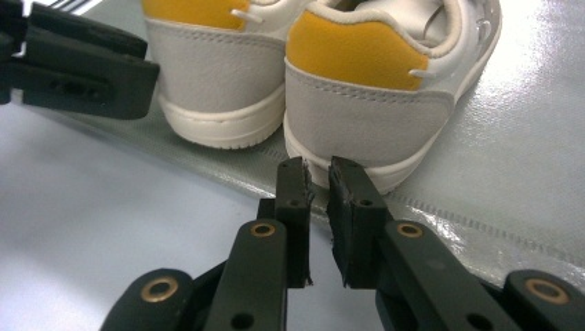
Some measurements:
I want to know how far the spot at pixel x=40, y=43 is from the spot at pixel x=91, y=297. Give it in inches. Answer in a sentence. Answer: That's roughly 3.7 inches.
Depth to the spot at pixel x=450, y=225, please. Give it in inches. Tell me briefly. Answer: Somewhere near 4.6 inches.
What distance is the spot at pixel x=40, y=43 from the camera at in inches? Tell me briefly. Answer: Estimated at 3.7 inches.
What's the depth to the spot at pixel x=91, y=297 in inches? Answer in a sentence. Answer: It's roughly 4.6 inches from the lens.
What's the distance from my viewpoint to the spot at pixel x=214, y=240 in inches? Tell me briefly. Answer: Estimated at 4.9 inches.
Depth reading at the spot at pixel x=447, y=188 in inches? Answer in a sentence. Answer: It's roughly 5.0 inches from the lens.
